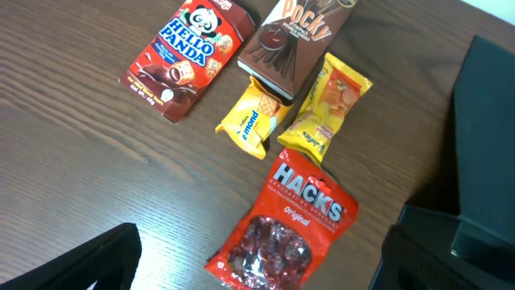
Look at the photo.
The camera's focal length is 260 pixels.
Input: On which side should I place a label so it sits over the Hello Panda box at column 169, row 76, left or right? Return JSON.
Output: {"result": "left"}
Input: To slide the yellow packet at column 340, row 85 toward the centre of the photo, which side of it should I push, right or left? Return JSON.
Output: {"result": "right"}
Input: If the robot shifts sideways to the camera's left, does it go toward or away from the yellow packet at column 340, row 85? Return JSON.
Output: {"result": "away from"}
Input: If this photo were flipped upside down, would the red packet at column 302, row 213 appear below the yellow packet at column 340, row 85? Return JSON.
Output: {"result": "no"}
